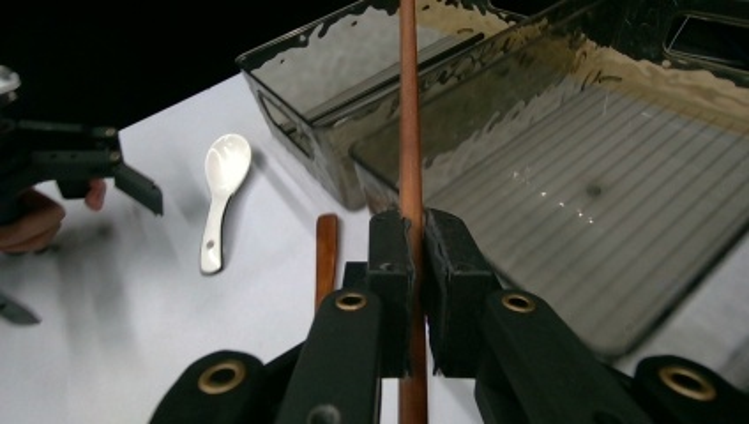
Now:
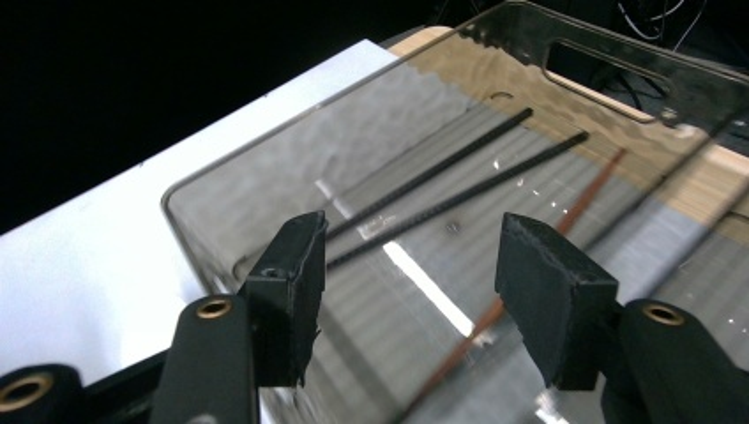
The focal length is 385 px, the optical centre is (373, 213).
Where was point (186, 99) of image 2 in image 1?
hidden
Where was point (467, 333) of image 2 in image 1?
hidden
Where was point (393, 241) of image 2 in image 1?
hidden
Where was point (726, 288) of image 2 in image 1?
[592, 111]
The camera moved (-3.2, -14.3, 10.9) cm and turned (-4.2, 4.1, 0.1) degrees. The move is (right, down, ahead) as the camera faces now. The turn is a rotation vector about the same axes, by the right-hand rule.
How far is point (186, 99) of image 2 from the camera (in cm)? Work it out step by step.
Match in image 1: hidden, so can't triangulate
Estimated depth ~ 75.3 cm
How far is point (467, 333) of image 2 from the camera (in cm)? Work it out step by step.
Match in image 1: hidden, so can't triangulate
Estimated depth ~ 20.2 cm
